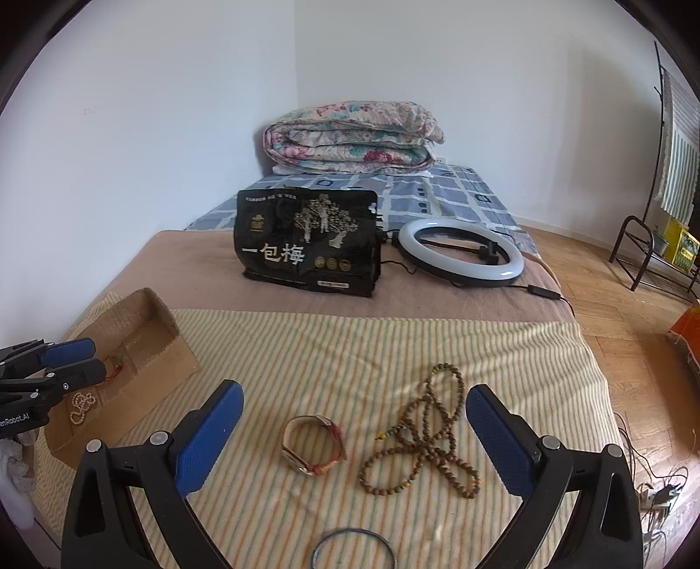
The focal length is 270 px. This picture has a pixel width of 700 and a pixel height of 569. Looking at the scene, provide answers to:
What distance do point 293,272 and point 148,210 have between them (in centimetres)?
53.7

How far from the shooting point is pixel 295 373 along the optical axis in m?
0.295

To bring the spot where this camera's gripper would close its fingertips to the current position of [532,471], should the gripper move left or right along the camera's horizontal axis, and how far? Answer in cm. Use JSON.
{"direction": "right", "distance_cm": 5.0}

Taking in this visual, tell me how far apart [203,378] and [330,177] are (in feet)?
3.069

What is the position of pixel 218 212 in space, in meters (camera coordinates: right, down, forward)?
(-0.443, -0.306, 0.781)

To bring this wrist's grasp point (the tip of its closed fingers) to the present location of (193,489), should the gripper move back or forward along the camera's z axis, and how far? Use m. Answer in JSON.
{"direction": "back", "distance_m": 0.073}

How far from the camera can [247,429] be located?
9.42 inches

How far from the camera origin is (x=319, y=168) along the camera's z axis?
1034mm

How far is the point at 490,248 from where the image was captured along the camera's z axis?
0.466 meters

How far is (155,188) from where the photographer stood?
0.559 meters

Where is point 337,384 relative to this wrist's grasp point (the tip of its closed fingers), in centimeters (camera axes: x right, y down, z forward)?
(-1.7, 5.0, 15.3)

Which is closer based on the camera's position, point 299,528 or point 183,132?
point 299,528

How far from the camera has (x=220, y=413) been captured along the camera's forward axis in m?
0.086

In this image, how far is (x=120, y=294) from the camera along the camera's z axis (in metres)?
0.415

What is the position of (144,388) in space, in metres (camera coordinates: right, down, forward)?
(-0.232, 0.095, 0.224)

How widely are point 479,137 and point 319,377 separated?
5.065 feet

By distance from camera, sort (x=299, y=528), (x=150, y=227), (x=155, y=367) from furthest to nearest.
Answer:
(x=150, y=227)
(x=155, y=367)
(x=299, y=528)

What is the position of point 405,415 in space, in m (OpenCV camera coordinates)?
(0.053, 0.111, 0.249)

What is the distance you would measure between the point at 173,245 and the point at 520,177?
1.728 meters

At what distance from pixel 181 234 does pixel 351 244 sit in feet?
1.686

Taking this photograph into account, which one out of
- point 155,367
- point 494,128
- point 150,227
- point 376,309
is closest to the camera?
point 155,367

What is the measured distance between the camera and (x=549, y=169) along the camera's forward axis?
1151 mm

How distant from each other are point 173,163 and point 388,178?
30.81 inches

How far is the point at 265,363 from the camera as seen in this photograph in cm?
30.6

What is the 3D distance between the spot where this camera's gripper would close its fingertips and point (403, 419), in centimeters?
14.9

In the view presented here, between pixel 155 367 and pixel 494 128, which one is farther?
pixel 494 128

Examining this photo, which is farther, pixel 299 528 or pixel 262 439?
pixel 262 439
